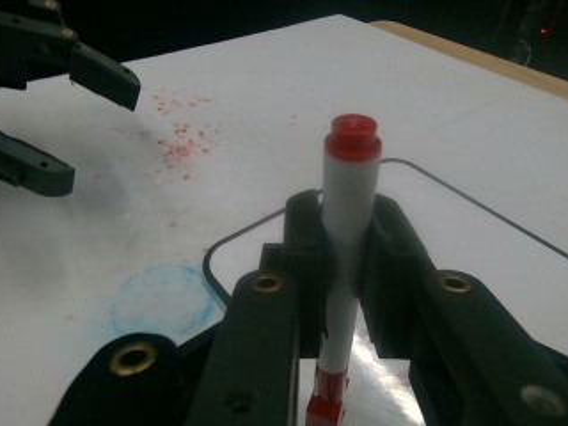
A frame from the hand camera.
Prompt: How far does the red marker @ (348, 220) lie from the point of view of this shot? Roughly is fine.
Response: 8 centimeters

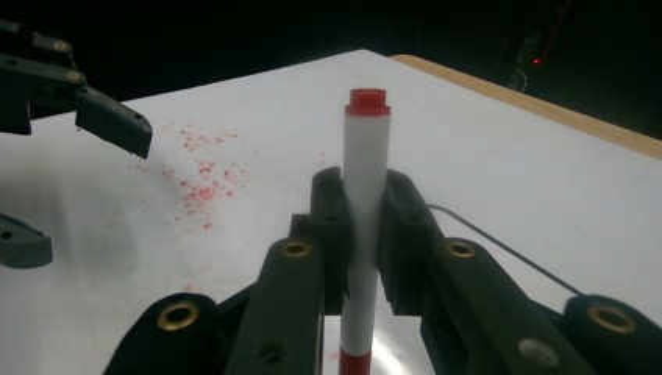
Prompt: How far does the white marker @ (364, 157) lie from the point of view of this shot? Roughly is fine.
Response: 8 centimeters

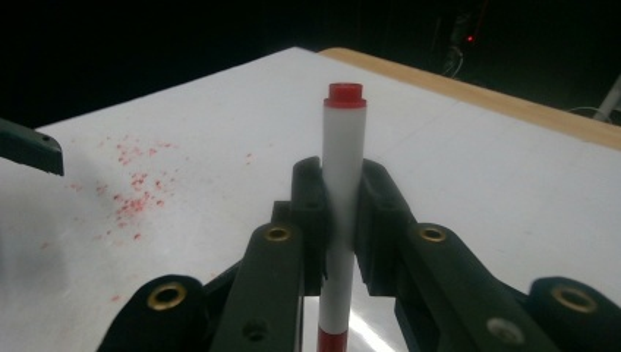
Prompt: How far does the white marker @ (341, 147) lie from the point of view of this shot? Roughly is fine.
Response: 8 centimeters

